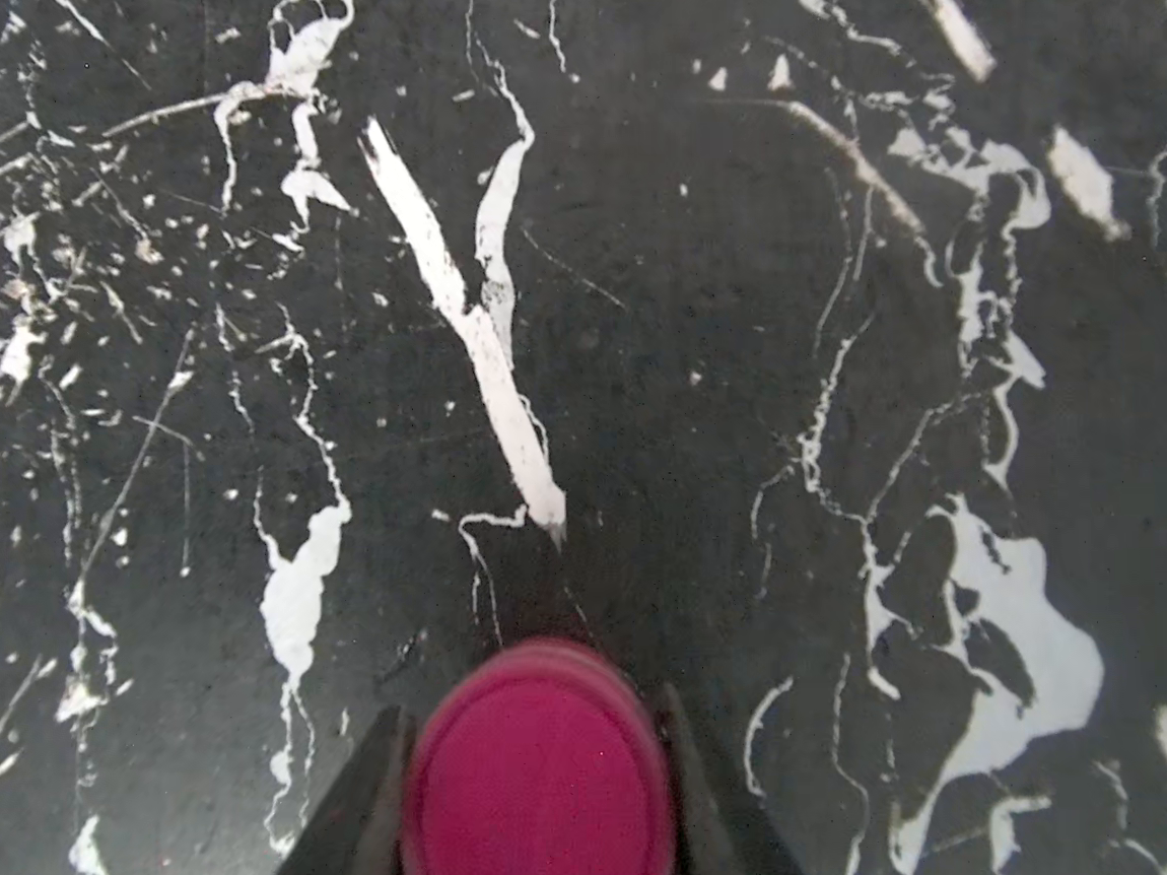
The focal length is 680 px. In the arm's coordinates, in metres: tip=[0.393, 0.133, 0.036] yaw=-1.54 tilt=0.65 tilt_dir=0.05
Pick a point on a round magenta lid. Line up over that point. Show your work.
Round magenta lid: at (541, 800)
Going straight down, the gripper lands at: (547, 742)
Gap right in the image ≈ 0.000 m
Gap up in the image ≈ -0.001 m
Image right, in the arm's axes = (cos(yaw), sin(yaw)) = (cos(-1.54), sin(-1.54)) = (0.031, -1.000)
Image up, in the arm's axes = (-sin(yaw), cos(yaw)) = (1.000, 0.031)
Move = gap right * image right + gap up * image up = 0.000 * (0.031, -1.000) + (-0.001) * (1.000, 0.031) = (-0.001, 0.000) m
Target = tip + move = (0.393, 0.133) + (-0.001, 0.000) = (0.392, 0.133) m
Distance to move = sqrt((-0.001)^2 + 0.000^2) = 0.001 m
Lined up to begin with (within 0.02 m)? 0.001 < 0.02, so yes
